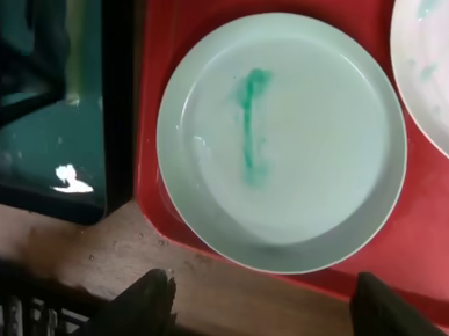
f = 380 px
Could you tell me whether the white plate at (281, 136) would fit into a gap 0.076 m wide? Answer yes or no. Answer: no
